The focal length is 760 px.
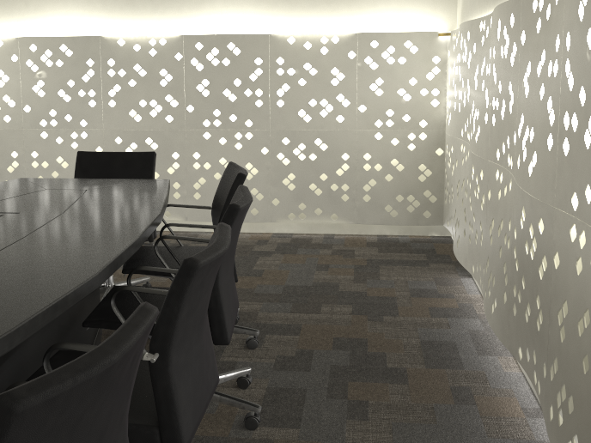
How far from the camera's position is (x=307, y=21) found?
5211mm

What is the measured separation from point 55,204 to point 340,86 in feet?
8.90

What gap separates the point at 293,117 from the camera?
5.19m

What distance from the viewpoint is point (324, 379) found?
2.91 meters

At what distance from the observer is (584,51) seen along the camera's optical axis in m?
1.90

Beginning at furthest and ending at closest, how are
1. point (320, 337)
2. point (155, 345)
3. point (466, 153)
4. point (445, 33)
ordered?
point (445, 33), point (466, 153), point (320, 337), point (155, 345)

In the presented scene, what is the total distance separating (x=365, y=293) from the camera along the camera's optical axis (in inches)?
159

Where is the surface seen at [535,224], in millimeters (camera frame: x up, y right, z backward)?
(-8, 749, -2406)

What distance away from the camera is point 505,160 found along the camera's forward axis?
3.09 metres

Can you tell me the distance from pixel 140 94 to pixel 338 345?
9.03 ft

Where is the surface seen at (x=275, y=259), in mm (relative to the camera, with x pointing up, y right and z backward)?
(-236, -126, -4742)

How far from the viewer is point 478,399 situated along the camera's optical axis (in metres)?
2.74

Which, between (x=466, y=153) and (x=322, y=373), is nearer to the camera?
(x=322, y=373)

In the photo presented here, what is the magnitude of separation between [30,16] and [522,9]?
3894 mm

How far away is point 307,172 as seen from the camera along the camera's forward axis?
5.27 meters

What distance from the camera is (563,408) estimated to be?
2.08m

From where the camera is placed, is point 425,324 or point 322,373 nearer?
point 322,373

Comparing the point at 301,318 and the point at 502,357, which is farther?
the point at 301,318

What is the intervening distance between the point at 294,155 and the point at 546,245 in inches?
122

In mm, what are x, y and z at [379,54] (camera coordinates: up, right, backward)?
(1117, 559, -5063)

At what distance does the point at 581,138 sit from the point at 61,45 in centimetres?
415

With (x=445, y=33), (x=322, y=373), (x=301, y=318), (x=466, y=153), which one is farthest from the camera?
(x=445, y=33)

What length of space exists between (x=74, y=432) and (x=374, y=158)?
14.0 feet
